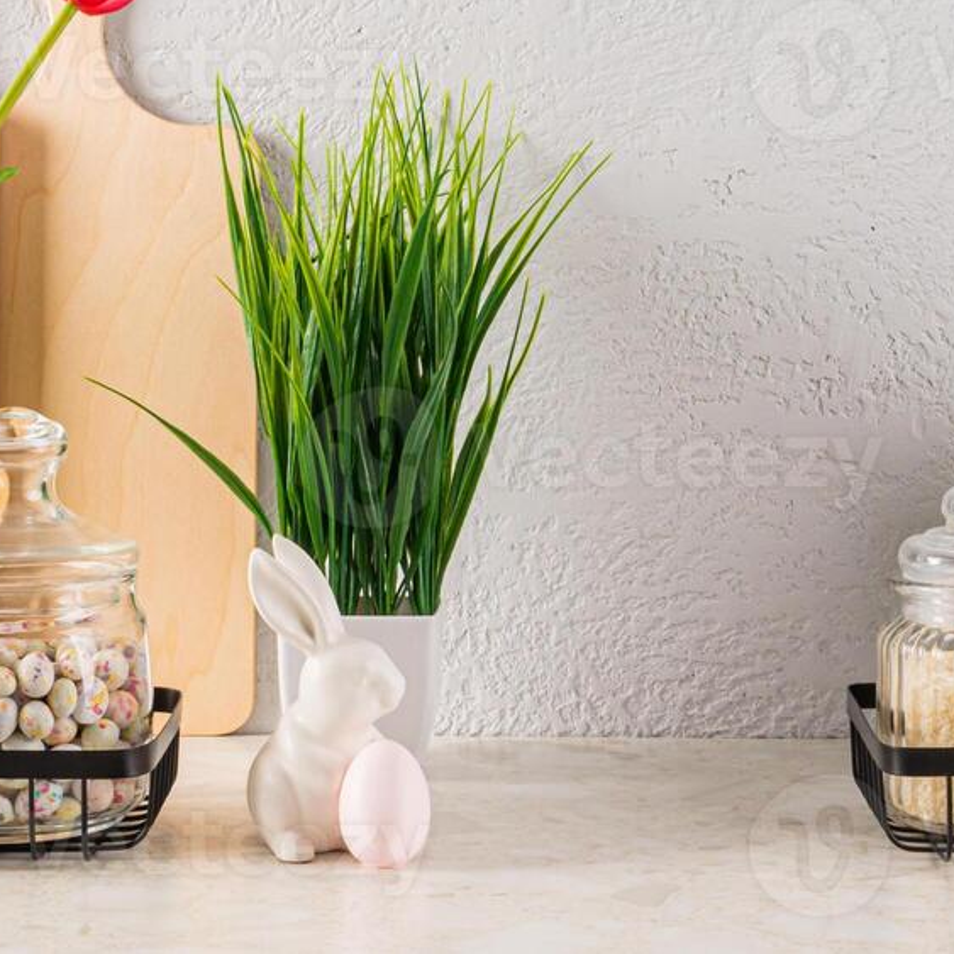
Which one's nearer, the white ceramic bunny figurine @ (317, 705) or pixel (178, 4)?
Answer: white ceramic bunny figurine @ (317, 705)
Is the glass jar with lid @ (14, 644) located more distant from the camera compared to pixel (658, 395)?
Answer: no
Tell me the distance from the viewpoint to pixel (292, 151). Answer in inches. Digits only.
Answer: 60.4
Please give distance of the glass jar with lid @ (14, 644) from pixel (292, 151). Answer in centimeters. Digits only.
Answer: 35.7
